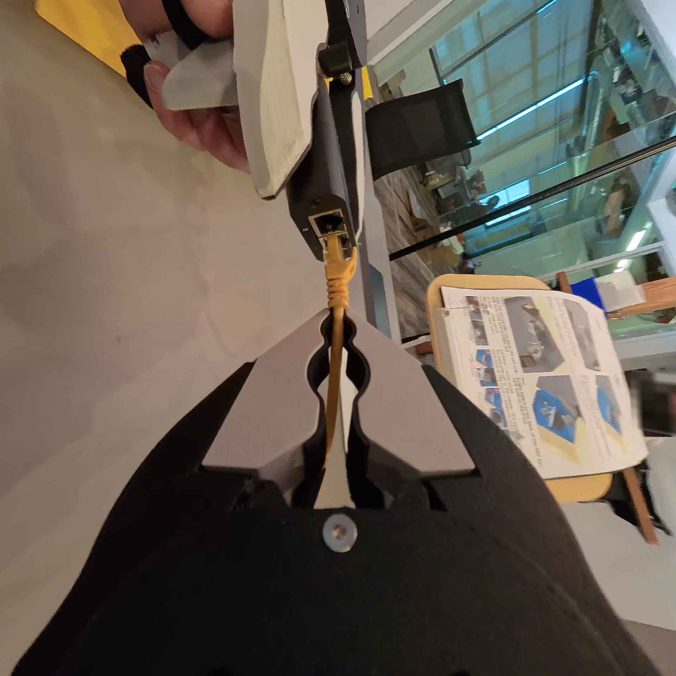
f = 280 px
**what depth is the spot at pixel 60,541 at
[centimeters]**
The spot at pixel 60,541 sits about 17.4 cm away.

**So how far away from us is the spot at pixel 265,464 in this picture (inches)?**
Estimated at 2.6 in.

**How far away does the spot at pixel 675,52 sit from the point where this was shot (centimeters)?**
223.0 cm.

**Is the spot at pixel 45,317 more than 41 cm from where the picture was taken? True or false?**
False.

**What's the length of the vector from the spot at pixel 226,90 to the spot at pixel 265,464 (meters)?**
Somewhere around 0.116 m.

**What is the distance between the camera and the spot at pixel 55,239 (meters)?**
Roughly 0.205 m from the viewpoint.

